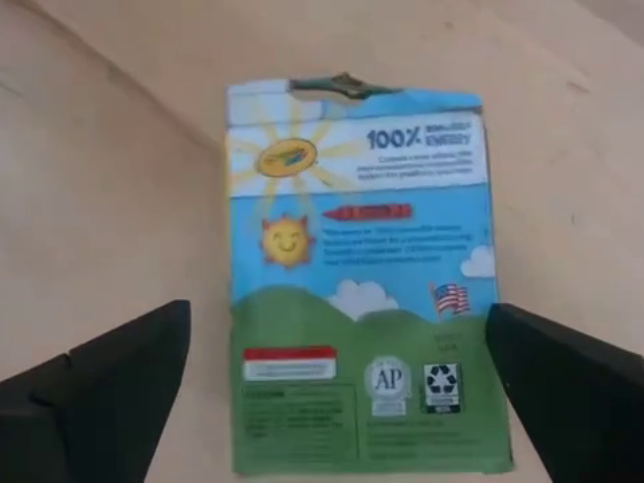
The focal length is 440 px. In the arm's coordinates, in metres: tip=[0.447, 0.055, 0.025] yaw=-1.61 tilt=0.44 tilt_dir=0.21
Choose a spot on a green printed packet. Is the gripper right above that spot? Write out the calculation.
Green printed packet: at (368, 395)
Going straight down, the gripper lands at: (348, 316)
Error right in the image: about 0.006 m
Error up in the image: about -0.020 m
Image right, in the arm's axes = (cos(yaw), sin(yaw)) = (cos(-1.61), sin(-1.61)) = (-0.039, -0.999)
Image up, in the arm's axes = (-sin(yaw), cos(yaw)) = (0.999, -0.039)
Move = error right * image right + error up * image up = 0.006 * (-0.039, -0.999) + (-0.020) * (0.999, -0.039) = (-0.020, -0.005) m
New position = tip + move = (0.447, 0.055) + (-0.020, -0.005) = (0.427, 0.050) m
Distance to move = sqrt((-0.020)^2 + (-0.005)^2) = 0.021 m
Lined up (within 0.02 m)? 0.021 >= 0.02, so no
